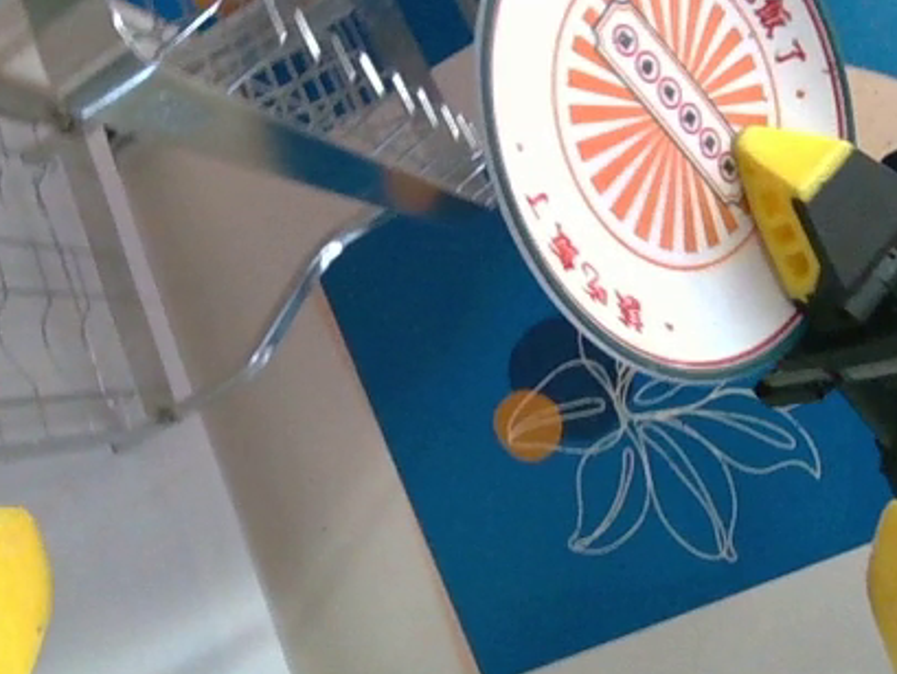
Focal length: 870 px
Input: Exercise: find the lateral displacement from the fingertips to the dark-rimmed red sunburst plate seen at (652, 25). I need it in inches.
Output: right: 2.7
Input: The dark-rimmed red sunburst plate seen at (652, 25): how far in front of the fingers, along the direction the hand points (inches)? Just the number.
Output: 9.1
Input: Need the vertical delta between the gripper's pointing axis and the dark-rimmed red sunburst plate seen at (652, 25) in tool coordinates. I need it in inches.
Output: up: 0.2
